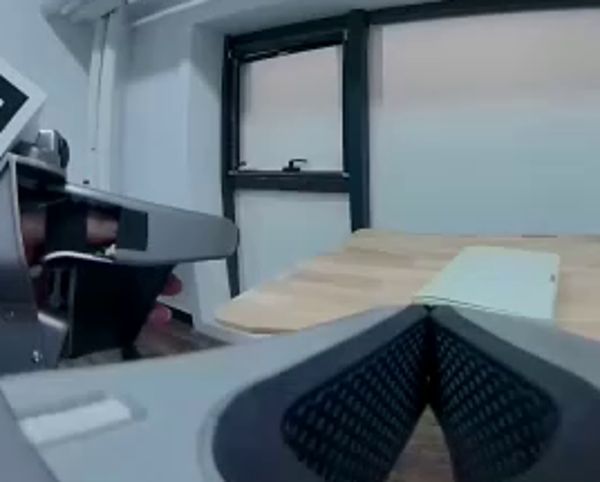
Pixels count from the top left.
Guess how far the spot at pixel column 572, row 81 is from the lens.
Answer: 3.3 ft
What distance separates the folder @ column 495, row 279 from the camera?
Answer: 1.9 ft
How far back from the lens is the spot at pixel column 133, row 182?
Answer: 7.7 ft
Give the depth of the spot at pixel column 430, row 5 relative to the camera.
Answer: 4.1 ft
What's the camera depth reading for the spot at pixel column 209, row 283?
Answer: 7.5 ft
